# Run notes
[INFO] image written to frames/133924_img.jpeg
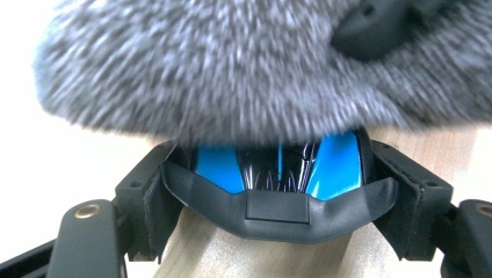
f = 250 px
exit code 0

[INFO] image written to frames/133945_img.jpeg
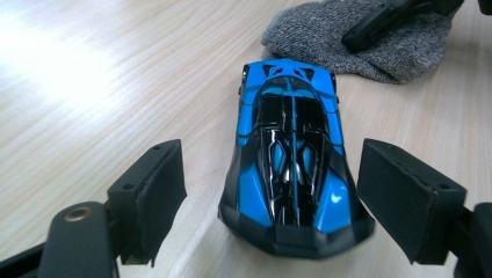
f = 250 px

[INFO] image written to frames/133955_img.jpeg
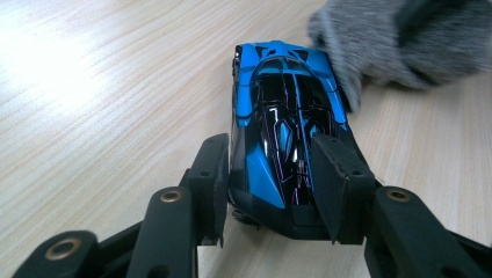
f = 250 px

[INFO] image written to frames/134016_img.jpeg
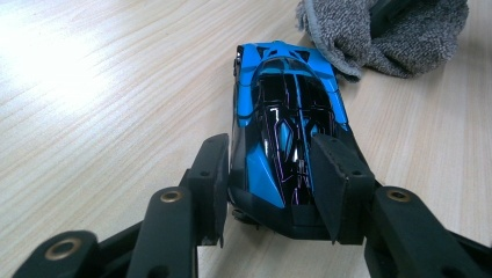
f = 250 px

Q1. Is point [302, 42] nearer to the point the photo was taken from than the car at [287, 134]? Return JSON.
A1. {"value": false}

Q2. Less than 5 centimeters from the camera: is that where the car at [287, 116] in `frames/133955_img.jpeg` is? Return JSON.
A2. {"value": false}

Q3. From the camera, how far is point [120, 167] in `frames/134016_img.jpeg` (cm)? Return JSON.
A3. {"value_cm": 13.7}

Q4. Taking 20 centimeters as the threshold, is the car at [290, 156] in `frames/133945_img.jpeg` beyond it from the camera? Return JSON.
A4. {"value": false}

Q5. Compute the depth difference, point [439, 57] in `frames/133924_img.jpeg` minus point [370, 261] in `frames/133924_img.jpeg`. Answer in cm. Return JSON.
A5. {"value_cm": -3.3}

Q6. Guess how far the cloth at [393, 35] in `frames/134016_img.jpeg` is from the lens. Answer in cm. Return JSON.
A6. {"value_cm": 19.4}

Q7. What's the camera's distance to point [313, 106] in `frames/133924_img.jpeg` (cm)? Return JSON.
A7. {"value_cm": 6.3}

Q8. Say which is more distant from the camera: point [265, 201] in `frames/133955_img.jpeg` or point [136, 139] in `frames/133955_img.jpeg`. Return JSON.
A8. {"value": "point [136, 139] in `frames/133955_img.jpeg`"}

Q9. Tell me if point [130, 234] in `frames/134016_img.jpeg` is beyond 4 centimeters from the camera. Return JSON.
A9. {"value": true}

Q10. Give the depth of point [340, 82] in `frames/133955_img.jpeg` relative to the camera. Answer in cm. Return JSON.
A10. {"value_cm": 16.1}

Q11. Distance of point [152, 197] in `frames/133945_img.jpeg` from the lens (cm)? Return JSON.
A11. {"value_cm": 6.7}

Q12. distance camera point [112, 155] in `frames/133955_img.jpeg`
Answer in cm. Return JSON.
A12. {"value_cm": 14.0}

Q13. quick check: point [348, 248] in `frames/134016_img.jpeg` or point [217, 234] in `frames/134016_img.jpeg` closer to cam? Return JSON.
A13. {"value": "point [217, 234] in `frames/134016_img.jpeg`"}

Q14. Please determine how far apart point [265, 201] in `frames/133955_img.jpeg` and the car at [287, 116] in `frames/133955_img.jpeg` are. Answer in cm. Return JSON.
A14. {"value_cm": 4.0}

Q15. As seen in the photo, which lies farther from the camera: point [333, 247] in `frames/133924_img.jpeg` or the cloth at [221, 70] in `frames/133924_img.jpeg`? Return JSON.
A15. {"value": "point [333, 247] in `frames/133924_img.jpeg`"}

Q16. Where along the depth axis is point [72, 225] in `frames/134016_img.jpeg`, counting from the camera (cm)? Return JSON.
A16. {"value_cm": 11.7}

